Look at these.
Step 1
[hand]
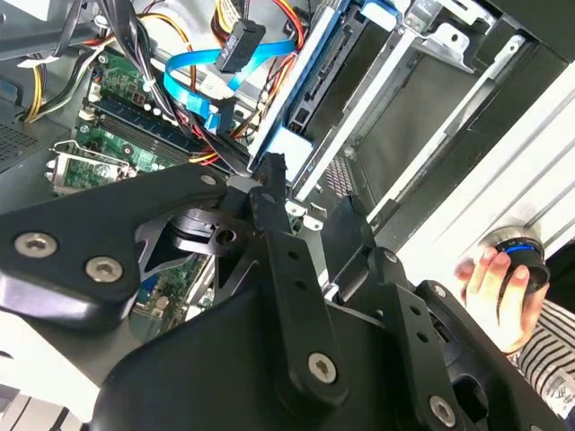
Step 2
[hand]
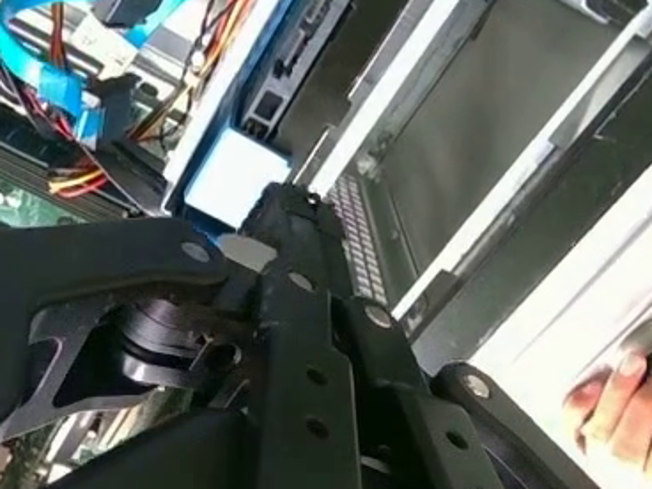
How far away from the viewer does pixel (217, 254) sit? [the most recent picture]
11.5 cm.
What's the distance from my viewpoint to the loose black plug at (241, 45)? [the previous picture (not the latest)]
14.9 cm.
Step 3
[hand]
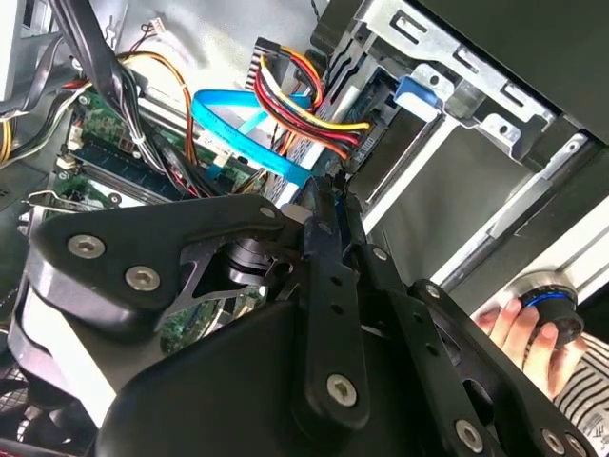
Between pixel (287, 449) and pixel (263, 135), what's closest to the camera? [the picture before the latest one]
Pixel (287, 449).
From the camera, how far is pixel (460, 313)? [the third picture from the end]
10.7 cm.
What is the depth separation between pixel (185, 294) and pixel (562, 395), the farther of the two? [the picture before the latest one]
35.2 cm.
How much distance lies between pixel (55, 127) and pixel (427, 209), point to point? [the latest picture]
28.7 cm.
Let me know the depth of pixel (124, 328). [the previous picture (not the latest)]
10.7 cm.
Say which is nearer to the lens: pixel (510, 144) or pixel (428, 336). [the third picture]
Pixel (428, 336).
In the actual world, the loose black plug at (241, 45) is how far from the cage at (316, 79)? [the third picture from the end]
5.1 cm.
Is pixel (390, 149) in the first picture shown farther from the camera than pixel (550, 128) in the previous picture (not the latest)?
Yes.
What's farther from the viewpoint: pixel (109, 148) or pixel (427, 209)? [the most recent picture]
Pixel (109, 148).
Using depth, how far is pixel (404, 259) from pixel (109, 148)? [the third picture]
24.1 cm.
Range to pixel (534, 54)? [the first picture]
15.6 cm.
